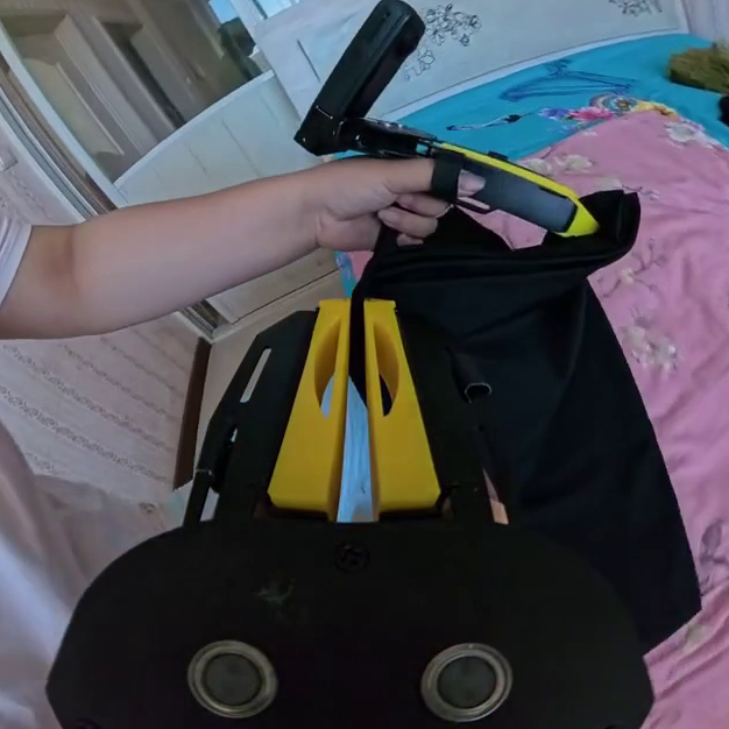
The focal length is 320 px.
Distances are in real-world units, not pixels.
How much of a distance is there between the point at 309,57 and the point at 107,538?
1761 millimetres

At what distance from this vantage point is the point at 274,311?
171.3 centimetres

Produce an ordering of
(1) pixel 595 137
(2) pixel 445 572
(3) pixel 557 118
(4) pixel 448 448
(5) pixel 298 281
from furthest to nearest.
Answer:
(5) pixel 298 281 → (3) pixel 557 118 → (1) pixel 595 137 → (4) pixel 448 448 → (2) pixel 445 572

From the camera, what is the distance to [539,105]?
69.2 centimetres

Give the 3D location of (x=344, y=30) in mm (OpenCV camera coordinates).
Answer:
(-58, -1042, 673)

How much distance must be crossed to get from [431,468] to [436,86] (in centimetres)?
125.4

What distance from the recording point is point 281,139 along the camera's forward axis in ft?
3.45

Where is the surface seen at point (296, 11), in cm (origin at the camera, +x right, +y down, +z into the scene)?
(-21.2, -108.3, 60.3)

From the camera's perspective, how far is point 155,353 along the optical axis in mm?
1373

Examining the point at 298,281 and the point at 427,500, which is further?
the point at 298,281

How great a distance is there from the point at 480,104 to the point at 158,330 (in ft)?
5.59

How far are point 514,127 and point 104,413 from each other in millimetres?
1686

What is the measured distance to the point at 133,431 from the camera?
113.2cm

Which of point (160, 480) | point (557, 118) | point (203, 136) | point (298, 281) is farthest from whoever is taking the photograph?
point (298, 281)

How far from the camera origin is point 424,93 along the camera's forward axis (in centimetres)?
85.3

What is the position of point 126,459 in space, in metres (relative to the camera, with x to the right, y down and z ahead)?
(-0.913, 0.410, 1.058)

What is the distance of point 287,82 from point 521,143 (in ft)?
2.55

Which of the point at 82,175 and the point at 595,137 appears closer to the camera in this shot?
the point at 595,137

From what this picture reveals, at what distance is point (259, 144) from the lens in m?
1.05

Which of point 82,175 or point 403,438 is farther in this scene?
point 82,175

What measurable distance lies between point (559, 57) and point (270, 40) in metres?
1.10

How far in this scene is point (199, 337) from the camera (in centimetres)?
174.1

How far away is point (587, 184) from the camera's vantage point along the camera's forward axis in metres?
0.46
